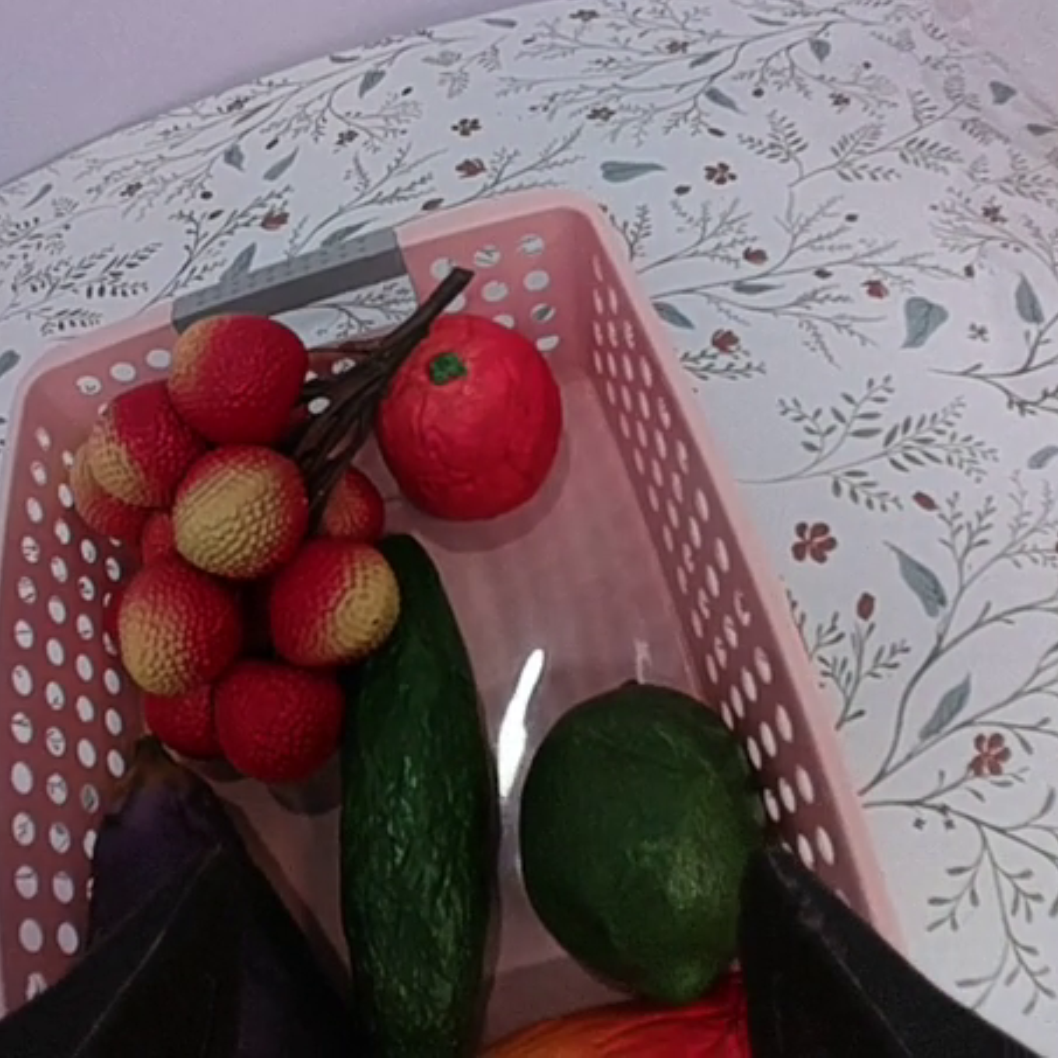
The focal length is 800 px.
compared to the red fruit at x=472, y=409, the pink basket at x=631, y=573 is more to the right in this shot.
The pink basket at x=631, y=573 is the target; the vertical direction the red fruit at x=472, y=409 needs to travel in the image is down.
